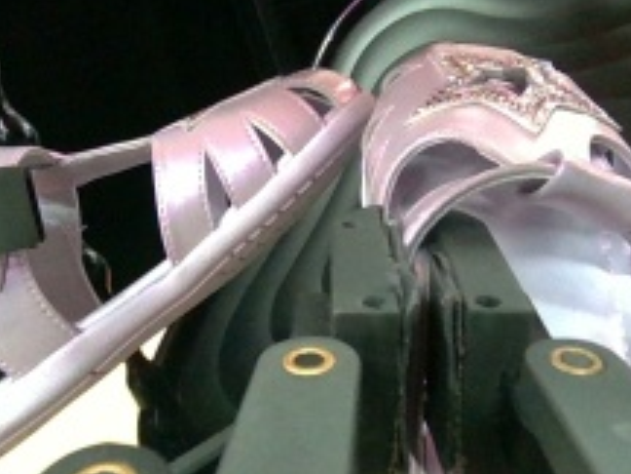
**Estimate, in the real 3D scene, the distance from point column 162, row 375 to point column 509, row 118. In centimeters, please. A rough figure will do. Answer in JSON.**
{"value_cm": 20}

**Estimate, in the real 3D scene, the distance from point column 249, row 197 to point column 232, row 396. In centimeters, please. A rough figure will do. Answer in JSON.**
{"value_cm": 11}

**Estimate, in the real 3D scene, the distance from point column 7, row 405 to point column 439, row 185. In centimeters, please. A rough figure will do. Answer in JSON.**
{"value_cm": 14}

